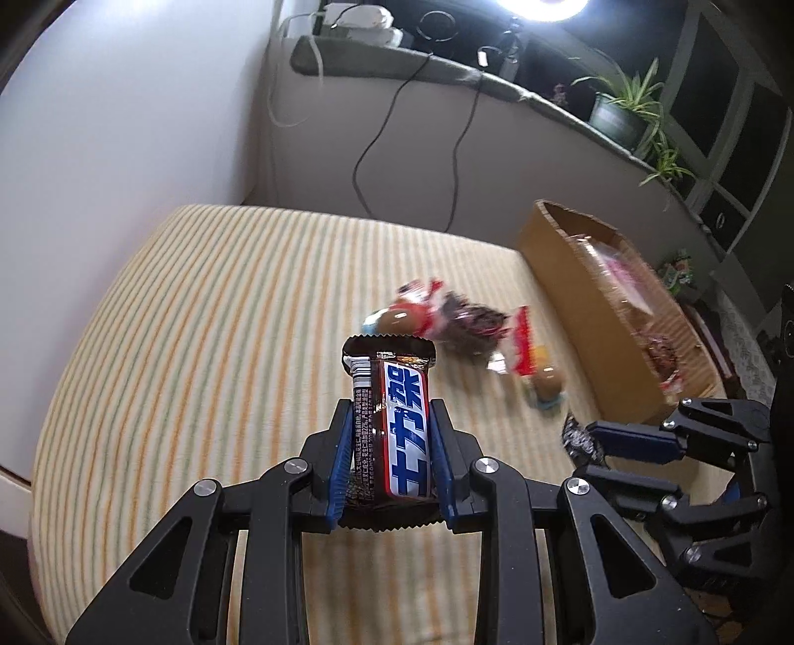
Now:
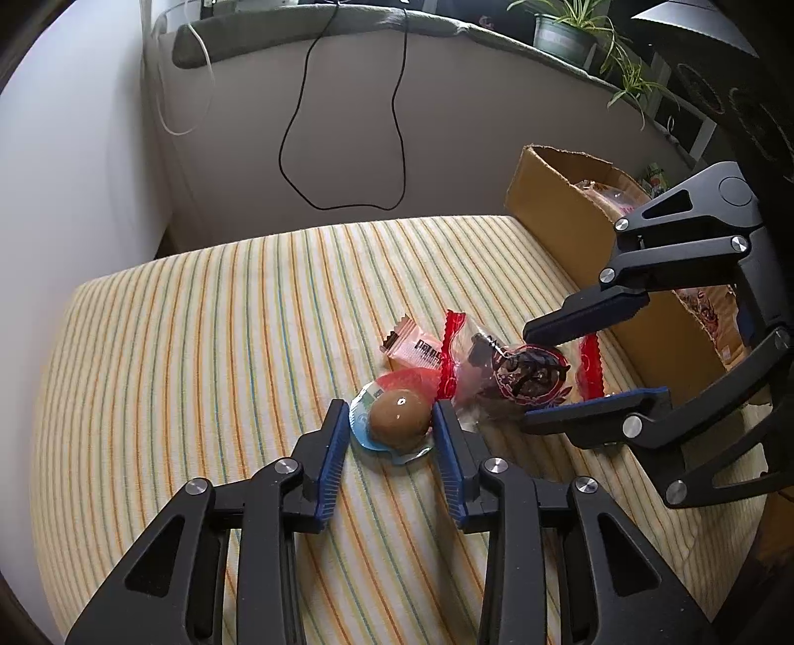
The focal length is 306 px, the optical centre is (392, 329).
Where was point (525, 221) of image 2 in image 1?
[528, 256]
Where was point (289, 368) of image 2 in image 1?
[338, 288]
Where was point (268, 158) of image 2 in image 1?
[345, 167]
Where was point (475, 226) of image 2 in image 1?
[486, 250]
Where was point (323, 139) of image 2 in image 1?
[393, 164]
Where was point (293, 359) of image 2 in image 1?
[342, 284]
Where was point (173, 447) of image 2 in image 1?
[246, 309]
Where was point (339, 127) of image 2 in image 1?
[408, 158]
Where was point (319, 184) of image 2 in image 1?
[381, 200]
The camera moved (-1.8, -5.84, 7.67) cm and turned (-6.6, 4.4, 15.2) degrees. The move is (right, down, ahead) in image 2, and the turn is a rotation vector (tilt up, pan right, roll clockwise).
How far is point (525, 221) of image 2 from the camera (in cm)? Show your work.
Match in image 1: (528, 256)
Lens distortion: too large to triangulate
Estimated depth ≈ 23.0 cm
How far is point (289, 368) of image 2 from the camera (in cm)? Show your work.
Match in image 1: (338, 288)
Lens distortion: small
Without the rotation = (338, 288) rotated by (6.6, -4.4, -15.2) degrees = (298, 270)
Parallax in y = 270 - 368 = -98 px
Pixels from centre = 270 - 329 = -59 px
Depth = (focal length × move down - pixels from centre × move ahead) / parallax = (306 × (-5.84) - (-59) × 7.67) / (-98) = (-1787.04 - (-452.53)) / (-98) = -1334.51 / (-98) = 13.6 cm
